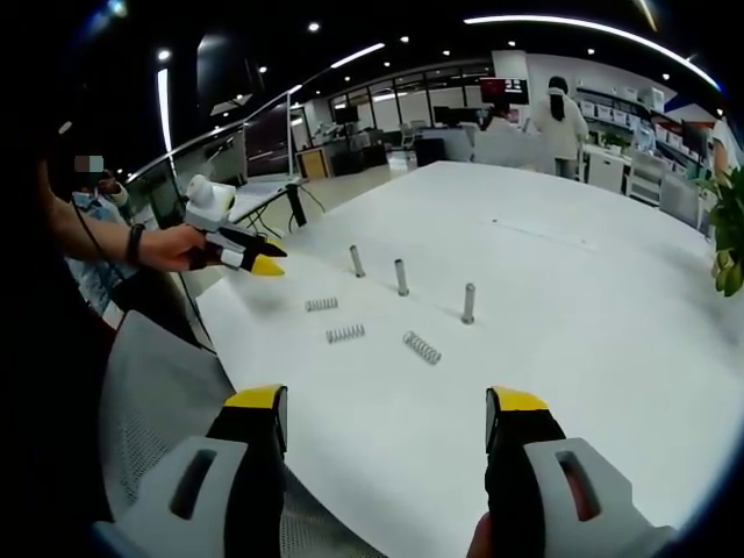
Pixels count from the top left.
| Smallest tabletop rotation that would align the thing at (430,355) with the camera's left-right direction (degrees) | 55° |
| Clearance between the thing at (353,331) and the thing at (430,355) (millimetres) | 58 millimetres |
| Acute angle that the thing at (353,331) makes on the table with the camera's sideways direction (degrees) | 8° |
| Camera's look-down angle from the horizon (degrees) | 35° |
